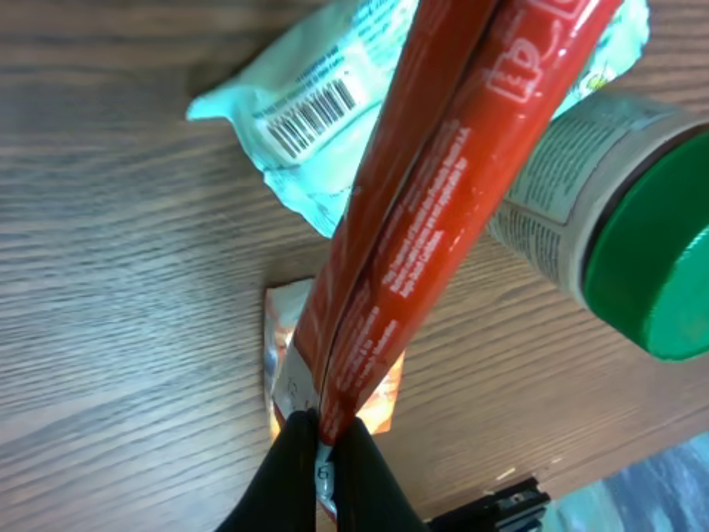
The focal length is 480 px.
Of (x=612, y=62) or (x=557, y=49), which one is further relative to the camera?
(x=612, y=62)

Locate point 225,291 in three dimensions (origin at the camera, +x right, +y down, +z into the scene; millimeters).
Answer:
(-47, 9, 171)

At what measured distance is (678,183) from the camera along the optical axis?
124 mm

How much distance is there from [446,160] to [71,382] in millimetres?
162

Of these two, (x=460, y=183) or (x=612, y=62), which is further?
(x=612, y=62)

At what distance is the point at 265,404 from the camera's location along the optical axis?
21.0 cm

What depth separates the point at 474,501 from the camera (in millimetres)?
357

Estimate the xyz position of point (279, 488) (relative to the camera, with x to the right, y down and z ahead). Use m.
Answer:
(-0.010, 0.030, 0.063)

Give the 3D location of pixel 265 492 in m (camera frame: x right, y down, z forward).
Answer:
(-0.012, 0.030, 0.062)

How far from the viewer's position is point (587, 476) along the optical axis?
424 mm

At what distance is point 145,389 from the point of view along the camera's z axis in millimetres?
179

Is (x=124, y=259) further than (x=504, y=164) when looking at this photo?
Yes

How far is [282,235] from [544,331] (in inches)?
6.81

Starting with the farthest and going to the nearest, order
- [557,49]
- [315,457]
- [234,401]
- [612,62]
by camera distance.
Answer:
1. [234,401]
2. [612,62]
3. [315,457]
4. [557,49]

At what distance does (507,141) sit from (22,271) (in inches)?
5.61

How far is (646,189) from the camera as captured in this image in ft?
0.421

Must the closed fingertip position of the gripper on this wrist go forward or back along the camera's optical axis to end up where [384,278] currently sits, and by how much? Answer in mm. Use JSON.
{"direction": "back", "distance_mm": 25}

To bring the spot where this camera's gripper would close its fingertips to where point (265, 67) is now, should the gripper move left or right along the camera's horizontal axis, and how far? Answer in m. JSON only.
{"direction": "left", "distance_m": 0.019}

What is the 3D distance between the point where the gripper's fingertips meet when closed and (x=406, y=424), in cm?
18.1

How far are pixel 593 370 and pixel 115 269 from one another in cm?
29.7

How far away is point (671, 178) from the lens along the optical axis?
0.413ft

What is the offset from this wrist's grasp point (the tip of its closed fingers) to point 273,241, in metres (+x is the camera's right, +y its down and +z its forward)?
(-0.024, -0.043, 0.073)

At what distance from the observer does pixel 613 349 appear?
31.7 cm

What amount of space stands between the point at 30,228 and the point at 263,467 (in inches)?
4.27

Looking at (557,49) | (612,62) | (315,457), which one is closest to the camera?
(557,49)

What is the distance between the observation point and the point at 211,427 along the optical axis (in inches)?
8.05

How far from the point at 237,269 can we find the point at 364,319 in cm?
10.4
